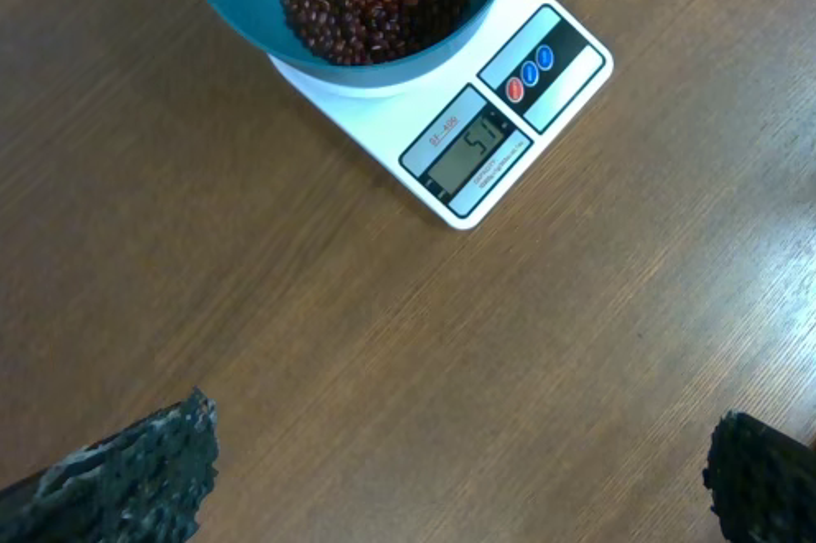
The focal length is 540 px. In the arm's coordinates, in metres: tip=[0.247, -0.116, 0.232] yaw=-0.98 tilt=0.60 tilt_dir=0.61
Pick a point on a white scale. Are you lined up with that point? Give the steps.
White scale: at (458, 129)
Going straight down, the gripper lands at: (474, 357)
Error right in the image ≈ -0.010 m
Error up in the image ≈ 0.141 m
Image right, in the arm's axes = (cos(yaw), sin(yaw)) = (cos(-0.98), sin(-0.98)) = (0.557, -0.830)
Image up, in the arm's axes = (-sin(yaw), cos(yaw)) = (0.830, 0.557)
Move = error right × image right + error up × image up = -0.010 × (0.557, -0.830) + 0.141 × (0.830, 0.557) = (0.111, 0.087) m
New position = tip + move = (0.247, -0.116) + (0.111, 0.087) = (0.358, -0.029) m
Length of the move = √(0.111² + 0.087²) = 0.141 m
Lined up (within 0.02 m)? 0.141 ≥ 0.02, so no
